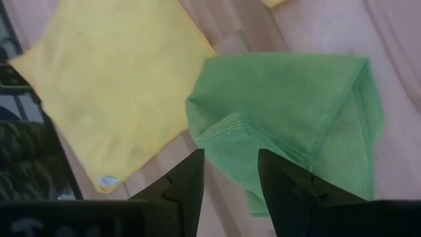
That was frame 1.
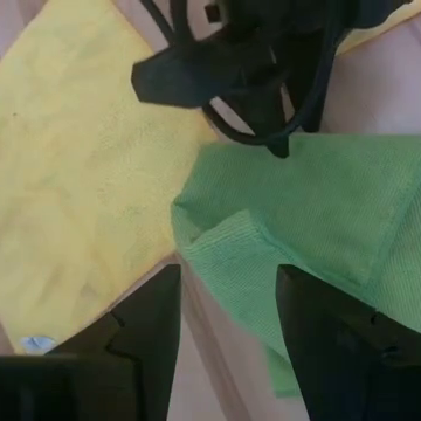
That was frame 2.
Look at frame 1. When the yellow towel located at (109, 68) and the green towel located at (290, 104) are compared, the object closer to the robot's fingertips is the green towel.
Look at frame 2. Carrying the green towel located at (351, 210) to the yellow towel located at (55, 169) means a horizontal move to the left in the frame.
